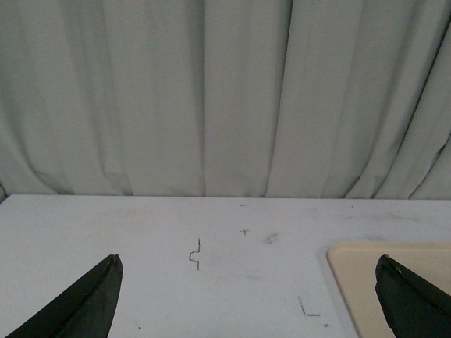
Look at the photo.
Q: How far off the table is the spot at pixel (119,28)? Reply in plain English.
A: Its height is 30.2 cm.
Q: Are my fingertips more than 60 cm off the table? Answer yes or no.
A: No
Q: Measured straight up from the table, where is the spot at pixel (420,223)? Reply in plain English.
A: It's 0.0 cm up.
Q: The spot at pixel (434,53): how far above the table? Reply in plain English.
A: It's 27.1 cm up.
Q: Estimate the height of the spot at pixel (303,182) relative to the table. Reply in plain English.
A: Its height is 4.3 cm.
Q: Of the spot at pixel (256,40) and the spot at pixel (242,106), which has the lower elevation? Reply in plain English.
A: It's the spot at pixel (242,106).
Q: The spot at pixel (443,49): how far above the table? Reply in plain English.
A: It's 27.7 cm up.
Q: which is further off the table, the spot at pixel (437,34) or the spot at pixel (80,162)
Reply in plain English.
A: It's the spot at pixel (437,34).
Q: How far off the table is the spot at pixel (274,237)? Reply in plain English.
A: Its height is 0.0 cm.
